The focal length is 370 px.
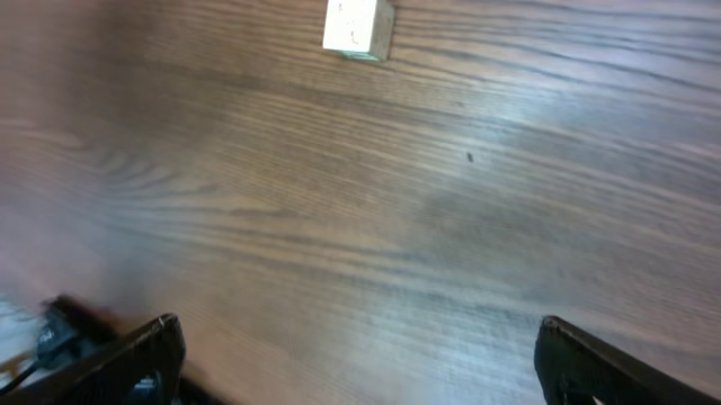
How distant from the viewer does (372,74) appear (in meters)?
0.232

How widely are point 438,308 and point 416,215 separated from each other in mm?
63

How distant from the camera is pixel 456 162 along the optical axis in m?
0.217

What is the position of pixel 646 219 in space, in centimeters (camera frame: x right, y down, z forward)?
(14.4, 0.9, 18.1)

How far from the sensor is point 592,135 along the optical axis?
0.609 ft

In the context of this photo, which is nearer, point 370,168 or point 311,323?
point 370,168

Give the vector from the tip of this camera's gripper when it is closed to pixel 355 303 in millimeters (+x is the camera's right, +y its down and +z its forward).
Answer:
(-1, 39, 169)

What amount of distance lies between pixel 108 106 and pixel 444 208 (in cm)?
33.7

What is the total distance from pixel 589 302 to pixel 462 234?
0.249 feet

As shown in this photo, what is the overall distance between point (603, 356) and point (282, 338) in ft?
0.879

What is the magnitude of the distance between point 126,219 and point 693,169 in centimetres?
44.1

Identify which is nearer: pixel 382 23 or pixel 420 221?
pixel 382 23

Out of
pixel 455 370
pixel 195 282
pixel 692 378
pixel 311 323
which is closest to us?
pixel 692 378

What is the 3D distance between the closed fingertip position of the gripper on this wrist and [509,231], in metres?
0.146

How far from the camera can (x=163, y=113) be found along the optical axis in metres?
0.321

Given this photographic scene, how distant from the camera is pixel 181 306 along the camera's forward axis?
1.152ft

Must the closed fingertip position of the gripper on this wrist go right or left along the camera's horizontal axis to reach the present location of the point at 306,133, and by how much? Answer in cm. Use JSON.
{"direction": "left", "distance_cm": 3.5}

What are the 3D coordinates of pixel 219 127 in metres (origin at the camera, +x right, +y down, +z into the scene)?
(-0.112, -0.060, 0.295)

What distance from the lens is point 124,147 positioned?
353 mm

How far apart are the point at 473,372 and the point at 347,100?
195 mm

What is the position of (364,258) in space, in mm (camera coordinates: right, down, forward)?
(5, 40, 255)

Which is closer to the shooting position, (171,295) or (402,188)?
(402,188)

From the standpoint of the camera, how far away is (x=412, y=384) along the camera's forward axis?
253 millimetres

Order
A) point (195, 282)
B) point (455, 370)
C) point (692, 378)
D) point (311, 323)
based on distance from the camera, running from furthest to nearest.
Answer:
1. point (195, 282)
2. point (311, 323)
3. point (455, 370)
4. point (692, 378)

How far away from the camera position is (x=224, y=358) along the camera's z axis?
0.335 m

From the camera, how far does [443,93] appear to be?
0.705 feet

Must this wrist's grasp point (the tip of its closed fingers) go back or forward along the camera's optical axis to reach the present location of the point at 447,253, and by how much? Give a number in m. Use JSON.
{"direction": "forward", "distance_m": 0.133}
